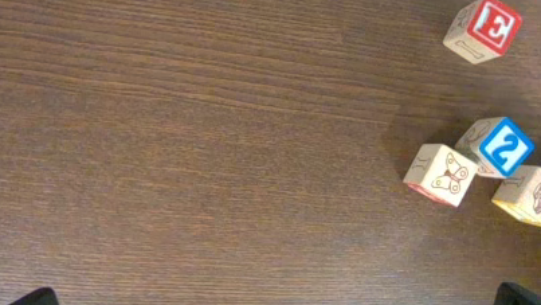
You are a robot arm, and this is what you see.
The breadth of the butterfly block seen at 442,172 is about 3.8cm.
